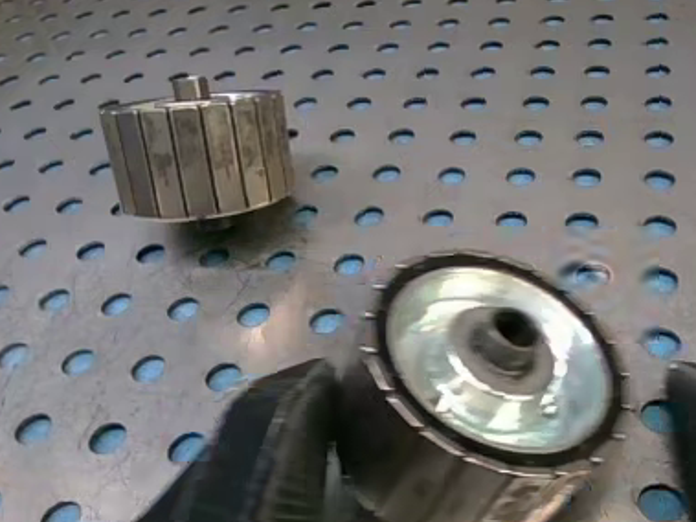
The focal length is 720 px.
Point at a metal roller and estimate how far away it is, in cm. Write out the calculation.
Pixel: (483, 386)
Endpoints: (363, 329), (582, 484)
Apparent size = sqrt((582 - 363)^2 + (484 - 329)^2) = 268 px
Actual size: about 3.4 cm
Depth = focal length * actual size / apparent size = 720 * 3.4 / 268 = 9.1 cm
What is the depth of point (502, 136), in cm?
17.3
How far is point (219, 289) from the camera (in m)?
0.15
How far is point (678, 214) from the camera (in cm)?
14.6
